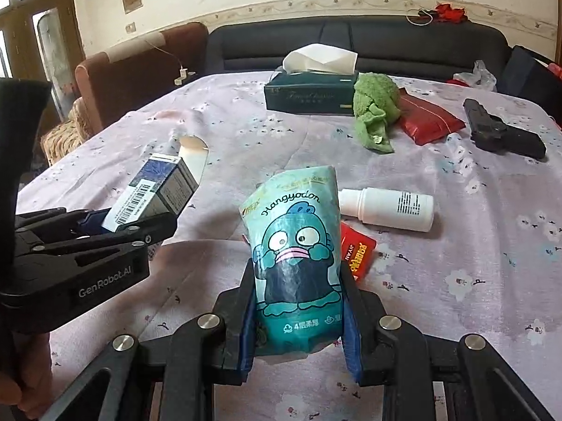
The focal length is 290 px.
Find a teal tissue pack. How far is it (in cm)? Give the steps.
Pixel: (294, 244)
Edges: (253, 266), (341, 257)
Size in the image = √((341 − 253)² + (266 − 257)²) = 88 px
True size ≈ 3.3 cm
Depth = focal length × true size ÷ size in the image = 290 × 3.3 ÷ 88 = 10.9 cm
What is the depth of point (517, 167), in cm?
27.3
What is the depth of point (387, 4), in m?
1.29
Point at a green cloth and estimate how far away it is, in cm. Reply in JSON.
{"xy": [375, 114], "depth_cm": 34.8}
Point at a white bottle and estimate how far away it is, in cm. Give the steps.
Pixel: (389, 208)
Edges: (383, 227), (388, 189)
Size in the image = √((388 − 383)² + (227 − 189)²) = 38 px
True size ≈ 3.0 cm
Depth = focal length × true size ÷ size in the image = 290 × 3.0 ÷ 38 = 22.9 cm
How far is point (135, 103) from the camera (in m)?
1.48
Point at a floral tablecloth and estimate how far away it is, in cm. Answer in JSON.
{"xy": [510, 226], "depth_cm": 20.6}
